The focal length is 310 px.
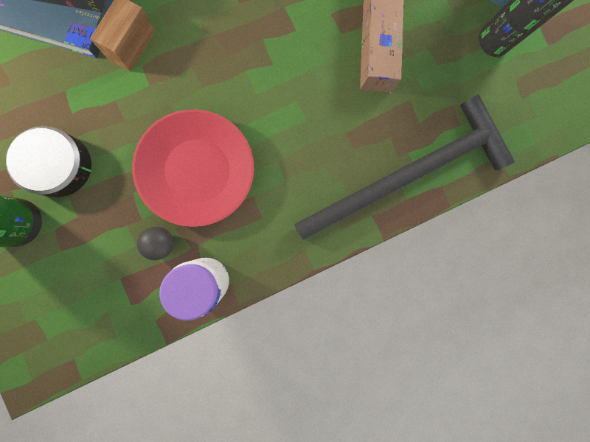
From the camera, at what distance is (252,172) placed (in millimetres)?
408

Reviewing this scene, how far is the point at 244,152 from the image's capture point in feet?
1.356

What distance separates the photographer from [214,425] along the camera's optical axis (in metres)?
1.168

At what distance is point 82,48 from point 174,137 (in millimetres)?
162

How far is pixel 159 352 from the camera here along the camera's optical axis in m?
1.167

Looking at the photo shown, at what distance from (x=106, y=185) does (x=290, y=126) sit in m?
0.263

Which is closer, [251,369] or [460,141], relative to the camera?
[460,141]

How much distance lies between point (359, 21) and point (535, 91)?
292 millimetres

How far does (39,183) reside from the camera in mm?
373

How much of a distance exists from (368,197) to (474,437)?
138.4cm

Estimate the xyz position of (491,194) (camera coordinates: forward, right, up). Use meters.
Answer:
(1.322, 0.842, 0.115)

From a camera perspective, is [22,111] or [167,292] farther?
[22,111]

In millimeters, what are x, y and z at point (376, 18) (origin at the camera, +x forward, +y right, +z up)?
(420, 111, 276)

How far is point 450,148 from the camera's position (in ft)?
1.421

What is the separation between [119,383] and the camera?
114.8cm

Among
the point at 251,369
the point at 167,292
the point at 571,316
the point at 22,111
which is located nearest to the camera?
the point at 167,292

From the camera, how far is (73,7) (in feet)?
1.331

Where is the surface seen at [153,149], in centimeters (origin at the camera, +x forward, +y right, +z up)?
(40.8, -18.7, 9.5)

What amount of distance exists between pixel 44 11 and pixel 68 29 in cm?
3.7

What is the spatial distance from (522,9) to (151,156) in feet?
1.681

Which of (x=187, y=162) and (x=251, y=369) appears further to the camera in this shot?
(x=251, y=369)

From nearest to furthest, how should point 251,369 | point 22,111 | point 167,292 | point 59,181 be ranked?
point 167,292 → point 59,181 → point 22,111 → point 251,369

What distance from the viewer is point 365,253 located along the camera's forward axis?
1.259 metres
